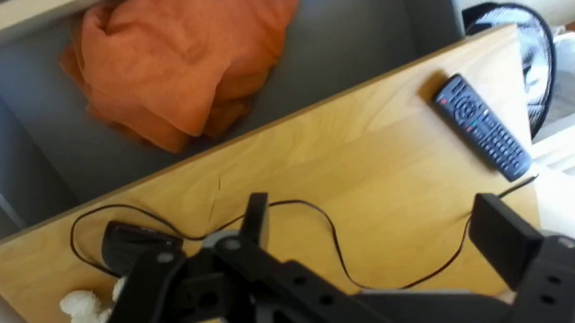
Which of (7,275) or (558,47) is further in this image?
(558,47)

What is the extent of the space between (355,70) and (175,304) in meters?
0.707

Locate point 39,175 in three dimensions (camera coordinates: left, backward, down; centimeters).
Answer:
(42.1, -64.6, 2.4)

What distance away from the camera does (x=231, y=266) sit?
105 millimetres

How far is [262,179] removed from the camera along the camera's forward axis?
21.01 inches

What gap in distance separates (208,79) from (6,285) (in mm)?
398

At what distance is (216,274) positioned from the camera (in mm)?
111

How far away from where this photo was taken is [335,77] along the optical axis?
2.453 feet

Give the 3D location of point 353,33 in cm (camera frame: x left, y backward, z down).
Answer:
(-12.6, -72.3, -24.6)

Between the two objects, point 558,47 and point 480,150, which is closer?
point 480,150

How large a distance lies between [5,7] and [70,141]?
0.285m

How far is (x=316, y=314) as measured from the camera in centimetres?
7.9

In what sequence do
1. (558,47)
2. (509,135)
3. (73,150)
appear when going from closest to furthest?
(509,135), (73,150), (558,47)

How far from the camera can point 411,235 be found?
61.6 cm

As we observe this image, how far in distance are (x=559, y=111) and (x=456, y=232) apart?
728 mm

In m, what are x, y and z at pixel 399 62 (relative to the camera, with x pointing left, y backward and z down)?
(-0.226, -0.759, -0.200)

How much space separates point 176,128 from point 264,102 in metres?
0.208

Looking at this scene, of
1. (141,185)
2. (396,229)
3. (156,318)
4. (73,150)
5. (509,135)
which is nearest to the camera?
(156,318)

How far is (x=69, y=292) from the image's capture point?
544 mm

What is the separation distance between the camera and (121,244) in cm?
48.7

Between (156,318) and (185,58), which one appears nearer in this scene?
(156,318)

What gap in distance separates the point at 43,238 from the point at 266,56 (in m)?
0.427

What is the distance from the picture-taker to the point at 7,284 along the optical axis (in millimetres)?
523
